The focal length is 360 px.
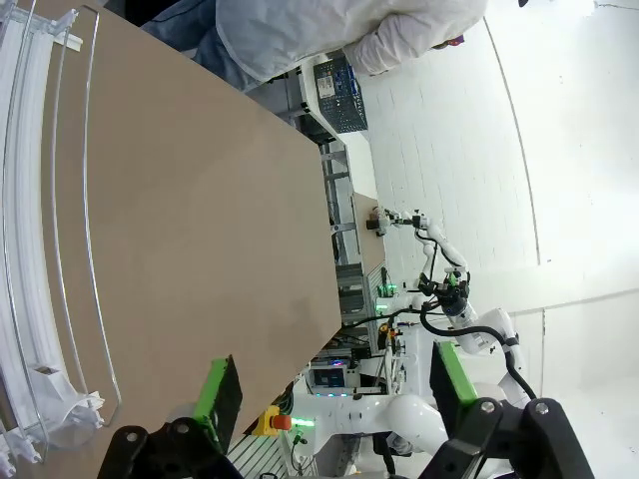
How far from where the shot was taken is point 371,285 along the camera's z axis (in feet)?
8.529

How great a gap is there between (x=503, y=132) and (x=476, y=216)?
1037mm

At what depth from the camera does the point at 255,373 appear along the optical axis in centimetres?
58.6

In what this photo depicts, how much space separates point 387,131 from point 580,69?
8.649 ft

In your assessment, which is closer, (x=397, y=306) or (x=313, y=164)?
(x=313, y=164)

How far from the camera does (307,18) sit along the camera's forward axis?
0.731m

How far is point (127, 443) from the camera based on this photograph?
3.42 inches

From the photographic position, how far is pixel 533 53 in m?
3.399

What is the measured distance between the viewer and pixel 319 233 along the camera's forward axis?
1.030 meters

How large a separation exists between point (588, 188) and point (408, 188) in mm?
2215

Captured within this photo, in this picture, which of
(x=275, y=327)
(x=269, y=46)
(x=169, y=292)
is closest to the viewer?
(x=169, y=292)

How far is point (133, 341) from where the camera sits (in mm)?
345

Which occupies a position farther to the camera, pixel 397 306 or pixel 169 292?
pixel 397 306

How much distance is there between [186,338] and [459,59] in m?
4.436

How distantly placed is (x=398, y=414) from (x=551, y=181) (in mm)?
3834

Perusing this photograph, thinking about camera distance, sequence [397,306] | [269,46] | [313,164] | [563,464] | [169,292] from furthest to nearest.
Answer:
[397,306] > [313,164] > [269,46] > [169,292] > [563,464]

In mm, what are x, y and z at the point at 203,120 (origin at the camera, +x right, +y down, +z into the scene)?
(-181, -194, 520)

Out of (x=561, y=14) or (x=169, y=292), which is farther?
(x=561, y=14)

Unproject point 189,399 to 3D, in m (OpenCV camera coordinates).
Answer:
(-0.167, 0.197, 0.414)

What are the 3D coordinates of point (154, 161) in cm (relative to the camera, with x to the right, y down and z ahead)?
(-20.5, -10.4, 40.9)

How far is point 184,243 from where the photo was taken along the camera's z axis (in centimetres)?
45.4

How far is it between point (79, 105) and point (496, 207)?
417.1 centimetres

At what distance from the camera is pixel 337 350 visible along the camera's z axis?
276.2 cm
